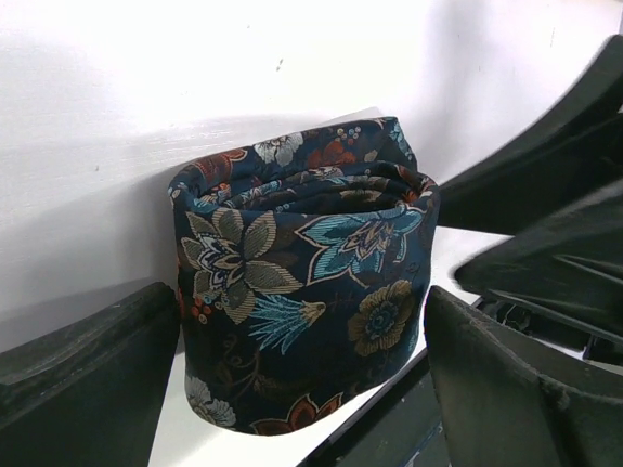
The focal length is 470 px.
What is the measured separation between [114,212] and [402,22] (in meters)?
0.170

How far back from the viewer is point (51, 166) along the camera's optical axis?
0.122 metres

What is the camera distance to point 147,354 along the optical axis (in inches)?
4.74

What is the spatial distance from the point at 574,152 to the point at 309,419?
17.1 centimetres

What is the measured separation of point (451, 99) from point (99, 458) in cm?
26.5

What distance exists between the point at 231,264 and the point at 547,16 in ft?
1.302

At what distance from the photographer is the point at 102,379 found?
9.6cm

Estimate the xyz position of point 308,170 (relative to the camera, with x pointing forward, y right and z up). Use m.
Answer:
(0.184, -0.001, 0.024)

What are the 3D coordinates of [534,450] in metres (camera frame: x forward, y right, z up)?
(0.070, 0.034, -0.033)

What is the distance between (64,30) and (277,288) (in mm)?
84

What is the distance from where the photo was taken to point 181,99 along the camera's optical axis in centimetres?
14.7

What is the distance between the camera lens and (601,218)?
16.6cm

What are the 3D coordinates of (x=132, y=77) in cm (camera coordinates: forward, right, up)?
(13.4, -5.1, 4.4)

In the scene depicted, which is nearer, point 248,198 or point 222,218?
point 222,218

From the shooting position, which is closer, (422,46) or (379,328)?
(379,328)

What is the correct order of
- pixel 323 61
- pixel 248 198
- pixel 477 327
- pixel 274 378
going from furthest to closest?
pixel 323 61
pixel 248 198
pixel 274 378
pixel 477 327

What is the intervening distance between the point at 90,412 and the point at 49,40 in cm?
8.9

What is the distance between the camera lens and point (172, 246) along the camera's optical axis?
156 millimetres

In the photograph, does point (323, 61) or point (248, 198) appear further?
point (323, 61)

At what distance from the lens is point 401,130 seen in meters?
0.229

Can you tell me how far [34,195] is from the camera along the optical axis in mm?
120

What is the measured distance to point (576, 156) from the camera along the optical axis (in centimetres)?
21.5

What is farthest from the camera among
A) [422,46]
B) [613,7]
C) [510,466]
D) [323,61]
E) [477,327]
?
[613,7]
